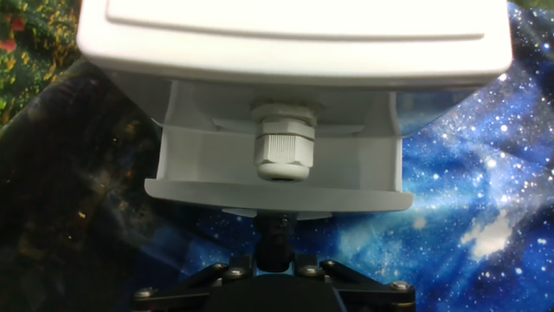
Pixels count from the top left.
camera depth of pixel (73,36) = 37.8 cm
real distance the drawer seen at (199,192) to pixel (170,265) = 11.1 cm
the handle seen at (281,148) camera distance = 18.4 cm
